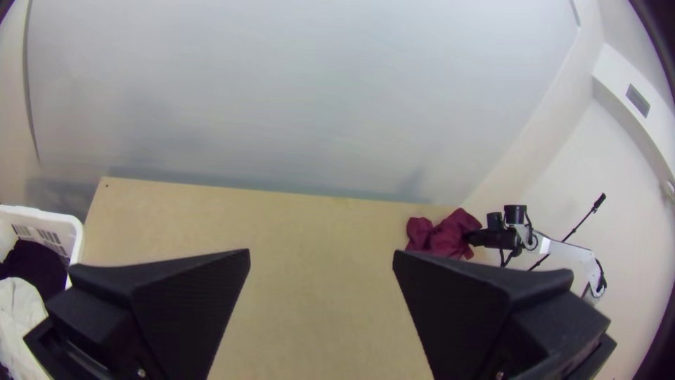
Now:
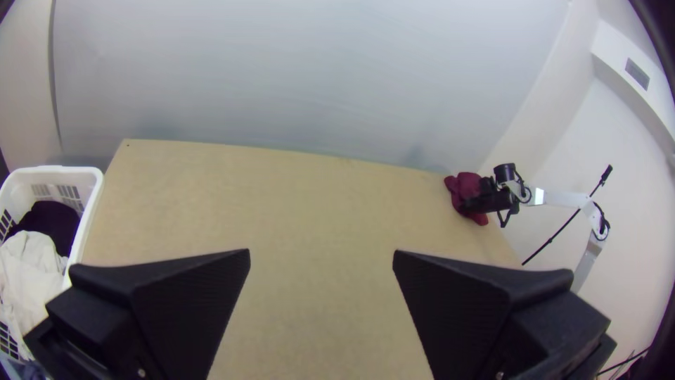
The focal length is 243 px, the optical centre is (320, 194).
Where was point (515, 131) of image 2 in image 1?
[510, 161]
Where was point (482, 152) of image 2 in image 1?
[474, 184]
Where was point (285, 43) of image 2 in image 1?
[282, 72]
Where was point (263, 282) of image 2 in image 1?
[259, 354]
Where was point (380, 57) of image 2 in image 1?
[384, 91]
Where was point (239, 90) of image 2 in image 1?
[227, 122]
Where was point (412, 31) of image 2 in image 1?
[421, 64]
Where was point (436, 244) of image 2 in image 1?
hidden
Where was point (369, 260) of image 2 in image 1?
[362, 321]
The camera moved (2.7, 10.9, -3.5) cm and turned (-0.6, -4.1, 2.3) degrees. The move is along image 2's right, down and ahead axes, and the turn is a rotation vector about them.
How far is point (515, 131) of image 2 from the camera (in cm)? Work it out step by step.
Match in image 1: (510, 161)
Lens distortion: too large to triangulate
Depth ≈ 92.5 cm
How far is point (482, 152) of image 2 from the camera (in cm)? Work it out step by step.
Match in image 1: (474, 184)
Lens distortion: too large to triangulate
Depth ≈ 103.3 cm
